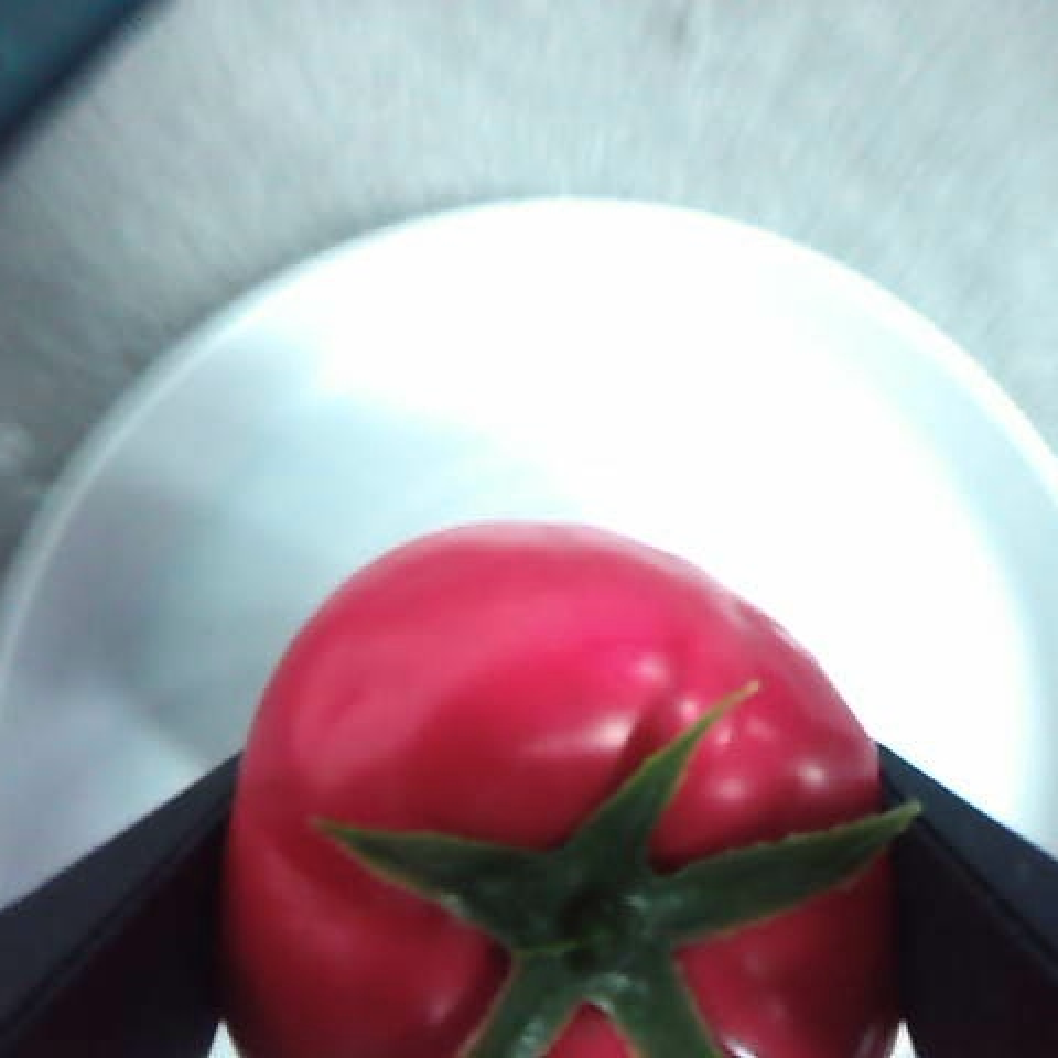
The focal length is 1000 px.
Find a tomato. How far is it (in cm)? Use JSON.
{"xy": [481, 693], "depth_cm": 8.6}
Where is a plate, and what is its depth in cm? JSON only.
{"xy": [666, 375], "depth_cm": 18.4}
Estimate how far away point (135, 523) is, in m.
0.164
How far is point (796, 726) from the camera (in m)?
0.093
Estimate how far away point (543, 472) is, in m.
0.179
